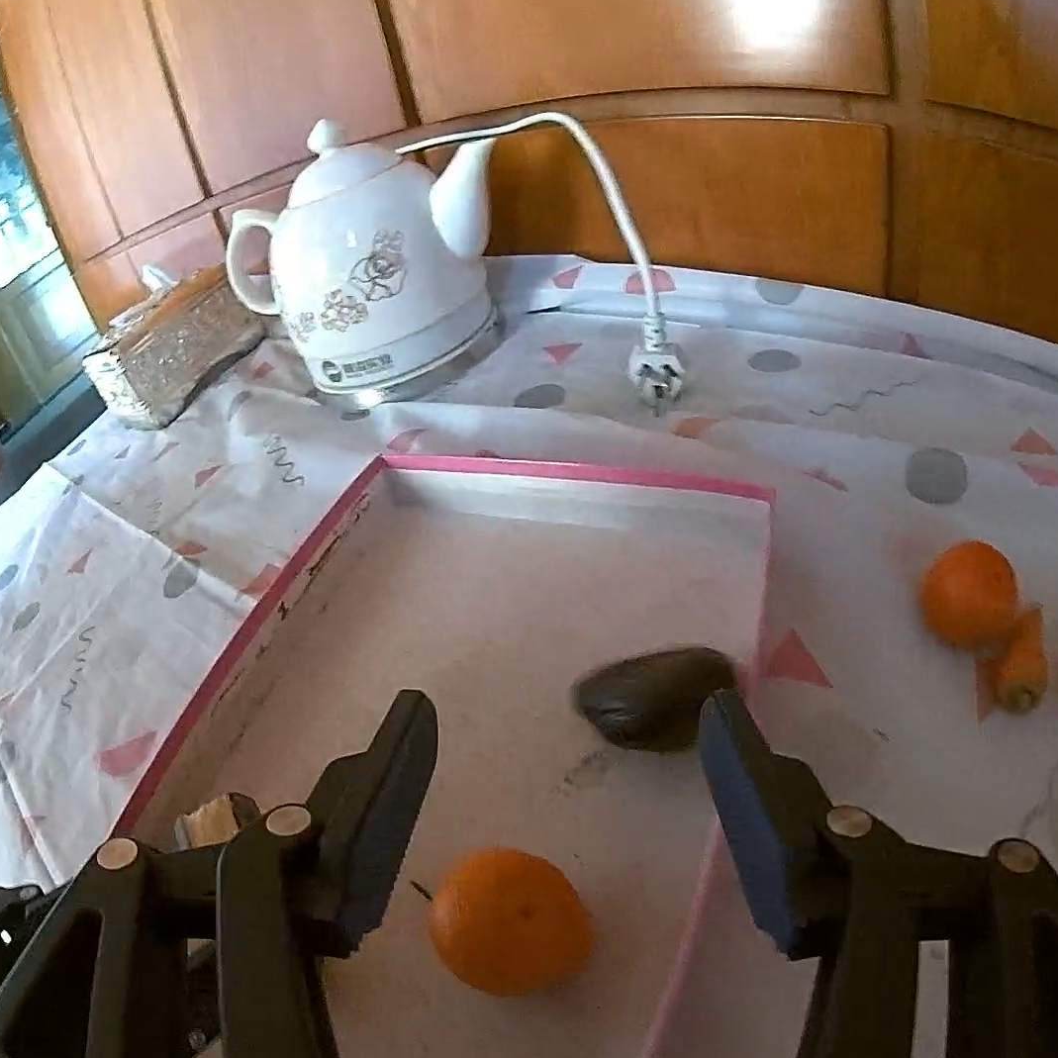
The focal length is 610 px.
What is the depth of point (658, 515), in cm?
24.9
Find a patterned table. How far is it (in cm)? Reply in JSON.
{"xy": [927, 403], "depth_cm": 28.8}
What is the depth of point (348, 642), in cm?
24.2
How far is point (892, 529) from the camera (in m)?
0.234
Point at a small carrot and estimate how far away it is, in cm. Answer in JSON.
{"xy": [1021, 665], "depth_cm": 16.8}
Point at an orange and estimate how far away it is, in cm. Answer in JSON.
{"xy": [509, 920], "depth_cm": 12.6}
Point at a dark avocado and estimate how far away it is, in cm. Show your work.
Location: (655, 698)
Edge pixels: (648, 653), (668, 754)
Size in pixels = sqrt((668 - 648)**2 + (754 - 653)**2) = 103 px
True size ~ 3.2 cm
Distance from the camera = focal length * true size / size in pixels = 610 * 3.2 / 103 = 19.0 cm
